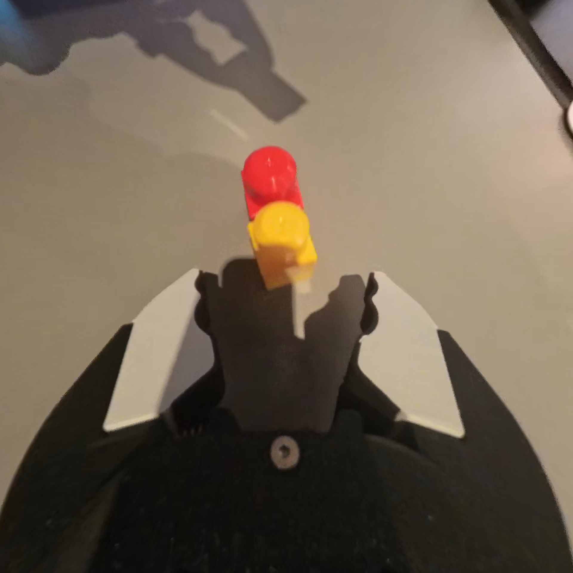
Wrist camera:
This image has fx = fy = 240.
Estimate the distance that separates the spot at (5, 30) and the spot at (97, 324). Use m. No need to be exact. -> I get 0.29 m.
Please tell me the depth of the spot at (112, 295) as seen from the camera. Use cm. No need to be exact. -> About 16 cm from the camera.
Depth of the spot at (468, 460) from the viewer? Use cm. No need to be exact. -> About 5 cm.
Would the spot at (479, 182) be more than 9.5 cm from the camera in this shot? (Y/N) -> Y
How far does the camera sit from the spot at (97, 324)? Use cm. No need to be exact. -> About 16 cm.
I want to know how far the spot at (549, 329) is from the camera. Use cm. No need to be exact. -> 16 cm, roughly.
